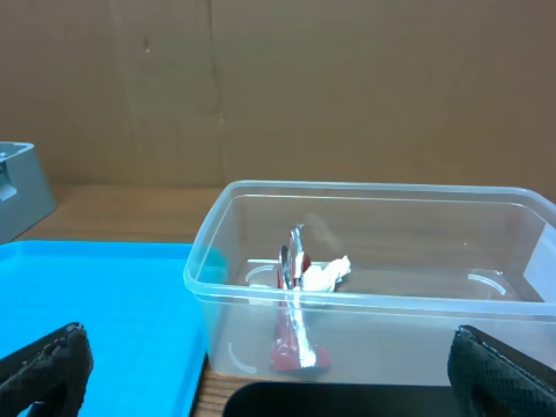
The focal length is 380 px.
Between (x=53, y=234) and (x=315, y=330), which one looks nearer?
(x=315, y=330)

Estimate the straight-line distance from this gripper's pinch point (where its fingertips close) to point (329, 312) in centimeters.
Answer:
16.0

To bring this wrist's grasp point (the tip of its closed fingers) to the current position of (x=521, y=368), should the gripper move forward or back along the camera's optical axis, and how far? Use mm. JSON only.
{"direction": "back", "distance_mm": 24}

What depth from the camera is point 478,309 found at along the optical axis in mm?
234

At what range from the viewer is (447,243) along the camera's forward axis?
41.1 cm

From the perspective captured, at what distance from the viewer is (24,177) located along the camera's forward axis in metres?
0.516

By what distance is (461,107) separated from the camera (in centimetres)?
55.0

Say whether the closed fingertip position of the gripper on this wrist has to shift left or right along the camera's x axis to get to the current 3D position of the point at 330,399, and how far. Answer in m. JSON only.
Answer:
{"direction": "right", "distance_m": 0.037}

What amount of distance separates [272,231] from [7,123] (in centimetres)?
53.1

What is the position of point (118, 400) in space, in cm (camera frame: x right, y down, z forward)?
(-12.0, 14.5, 27.9)

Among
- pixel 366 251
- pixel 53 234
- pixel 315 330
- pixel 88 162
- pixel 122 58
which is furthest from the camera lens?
pixel 88 162

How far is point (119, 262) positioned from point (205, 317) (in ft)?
0.716

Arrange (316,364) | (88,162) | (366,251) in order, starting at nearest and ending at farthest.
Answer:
(316,364) < (366,251) < (88,162)

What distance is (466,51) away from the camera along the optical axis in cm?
51.5

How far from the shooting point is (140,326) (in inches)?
13.70

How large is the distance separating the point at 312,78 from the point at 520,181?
364 millimetres

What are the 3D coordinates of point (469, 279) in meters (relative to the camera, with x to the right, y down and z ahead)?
(0.208, 0.077, 0.412)

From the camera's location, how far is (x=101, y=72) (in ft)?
1.875

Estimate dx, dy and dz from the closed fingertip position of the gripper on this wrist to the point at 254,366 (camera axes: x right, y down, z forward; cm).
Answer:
(-1.6, 9.0, 19.9)

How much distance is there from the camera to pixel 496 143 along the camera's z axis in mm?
570

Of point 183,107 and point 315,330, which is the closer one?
point 315,330

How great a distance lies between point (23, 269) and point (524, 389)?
49.6 cm

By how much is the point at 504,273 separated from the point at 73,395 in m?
0.438

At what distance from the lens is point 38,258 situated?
0.446 metres

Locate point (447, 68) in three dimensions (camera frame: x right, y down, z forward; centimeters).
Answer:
(23.6, -19.5, 52.7)

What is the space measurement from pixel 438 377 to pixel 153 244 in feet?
1.069
